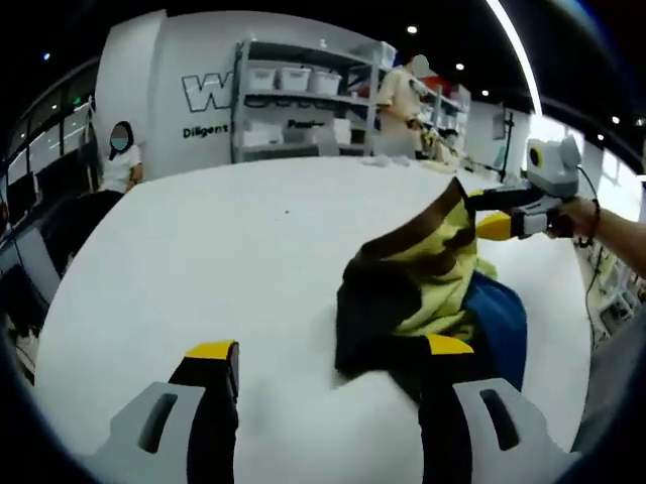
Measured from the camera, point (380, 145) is 126.6 cm away.
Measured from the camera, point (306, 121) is 247.2 cm away.
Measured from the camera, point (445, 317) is 14.9 cm away.
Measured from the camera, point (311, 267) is 26.1 cm away.
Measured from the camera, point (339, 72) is 230.5 cm away.
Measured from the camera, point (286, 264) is 26.2 cm away.
